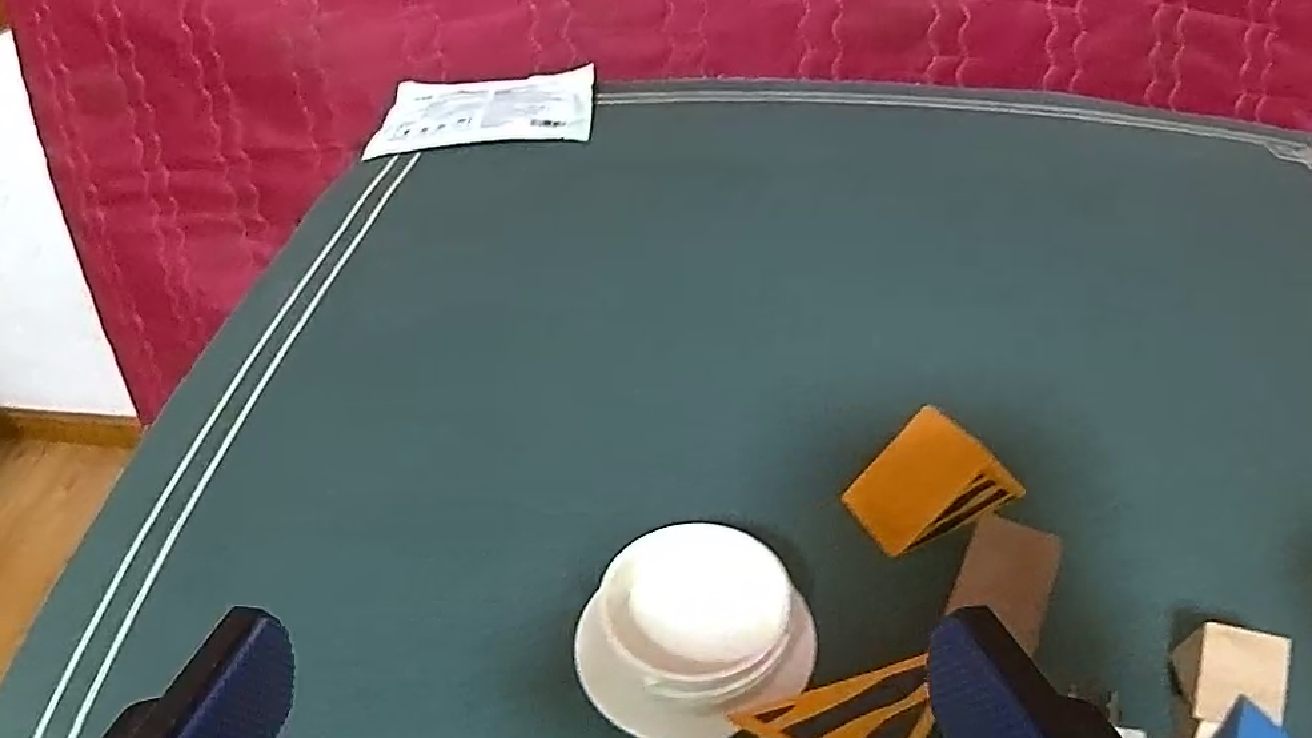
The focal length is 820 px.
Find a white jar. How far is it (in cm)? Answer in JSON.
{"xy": [695, 649], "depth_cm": 19.5}
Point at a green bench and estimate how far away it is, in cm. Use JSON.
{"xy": [476, 376], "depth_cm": 31.9}
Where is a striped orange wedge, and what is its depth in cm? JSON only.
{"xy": [843, 729], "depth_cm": 16.5}
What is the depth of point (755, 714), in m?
0.17
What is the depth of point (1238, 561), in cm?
21.3
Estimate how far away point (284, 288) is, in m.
0.39
